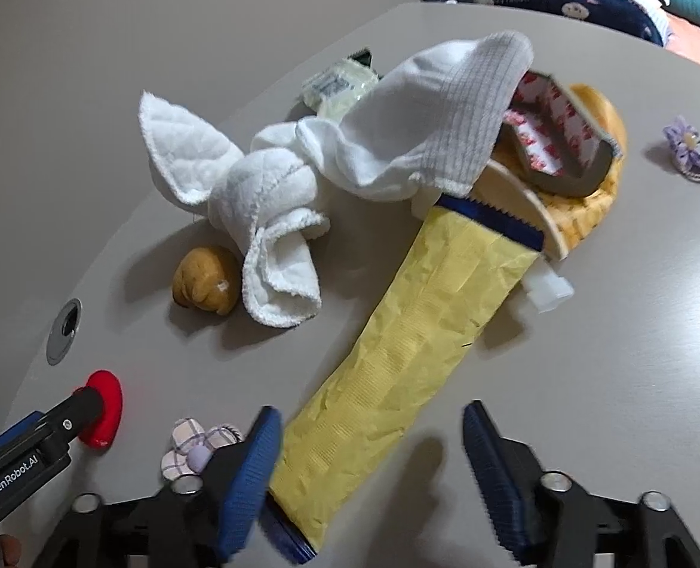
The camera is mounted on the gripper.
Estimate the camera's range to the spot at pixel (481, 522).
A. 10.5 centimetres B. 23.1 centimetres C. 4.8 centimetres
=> A
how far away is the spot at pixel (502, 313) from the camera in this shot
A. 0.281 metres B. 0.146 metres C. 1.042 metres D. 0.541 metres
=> B
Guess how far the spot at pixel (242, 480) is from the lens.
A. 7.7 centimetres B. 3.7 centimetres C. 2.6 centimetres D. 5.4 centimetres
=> A
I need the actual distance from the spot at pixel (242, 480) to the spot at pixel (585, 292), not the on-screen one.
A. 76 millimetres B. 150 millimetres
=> B
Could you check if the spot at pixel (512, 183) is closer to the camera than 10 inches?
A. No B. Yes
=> B
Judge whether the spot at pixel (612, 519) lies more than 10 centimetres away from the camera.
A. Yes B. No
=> B
